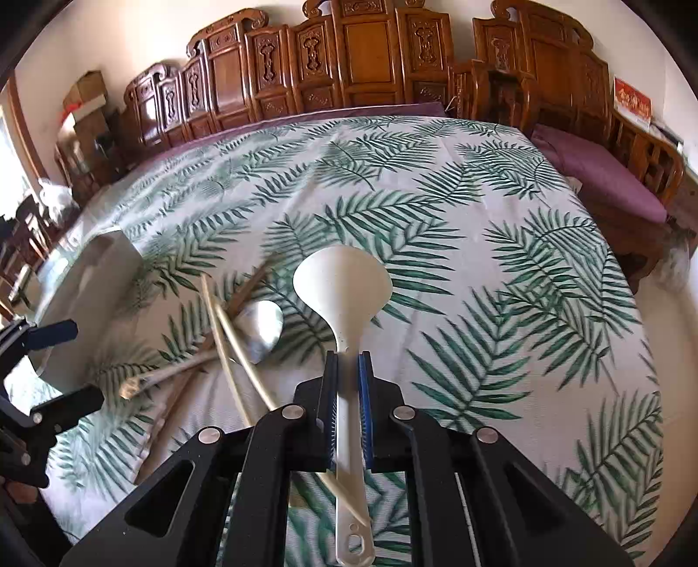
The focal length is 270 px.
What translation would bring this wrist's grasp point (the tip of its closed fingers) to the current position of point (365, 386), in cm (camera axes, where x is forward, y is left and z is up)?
(-4.0, -0.5, 0.4)

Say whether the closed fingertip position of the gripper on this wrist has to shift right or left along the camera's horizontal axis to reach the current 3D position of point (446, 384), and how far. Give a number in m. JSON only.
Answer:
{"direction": "right", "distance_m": 0.056}

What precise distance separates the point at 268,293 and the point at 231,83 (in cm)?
138.6

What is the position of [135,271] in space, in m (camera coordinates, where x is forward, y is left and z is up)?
(0.253, 0.259, 0.028)

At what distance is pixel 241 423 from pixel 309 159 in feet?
1.139

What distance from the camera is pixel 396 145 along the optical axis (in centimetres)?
35.1

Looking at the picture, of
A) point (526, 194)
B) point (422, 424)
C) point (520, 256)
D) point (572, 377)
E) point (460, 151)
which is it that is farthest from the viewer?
point (460, 151)

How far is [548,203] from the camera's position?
9.20 inches

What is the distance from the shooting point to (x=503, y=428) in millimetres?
119

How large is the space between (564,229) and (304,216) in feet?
0.900

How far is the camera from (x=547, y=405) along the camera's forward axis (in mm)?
119

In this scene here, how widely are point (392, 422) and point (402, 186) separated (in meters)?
0.258

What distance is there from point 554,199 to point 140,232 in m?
0.587

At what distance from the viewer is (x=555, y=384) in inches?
4.94

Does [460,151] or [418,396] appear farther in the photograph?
[460,151]

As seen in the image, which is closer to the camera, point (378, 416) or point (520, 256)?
point (378, 416)

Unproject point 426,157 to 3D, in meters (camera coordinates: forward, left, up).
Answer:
(0.315, -0.106, 0.183)

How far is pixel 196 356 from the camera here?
17.4cm

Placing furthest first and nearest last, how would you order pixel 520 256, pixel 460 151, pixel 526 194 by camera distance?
pixel 460 151, pixel 526 194, pixel 520 256

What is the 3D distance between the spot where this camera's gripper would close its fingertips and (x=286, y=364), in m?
0.054

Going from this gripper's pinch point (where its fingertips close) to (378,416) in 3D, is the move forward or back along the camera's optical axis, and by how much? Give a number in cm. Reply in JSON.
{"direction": "back", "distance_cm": 5.5}

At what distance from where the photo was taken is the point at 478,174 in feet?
0.912

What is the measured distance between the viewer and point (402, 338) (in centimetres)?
16.5

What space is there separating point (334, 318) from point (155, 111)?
1921mm

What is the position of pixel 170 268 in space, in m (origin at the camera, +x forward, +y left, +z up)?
(0.249, 0.195, 0.029)

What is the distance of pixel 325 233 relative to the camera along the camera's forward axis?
23.6 cm
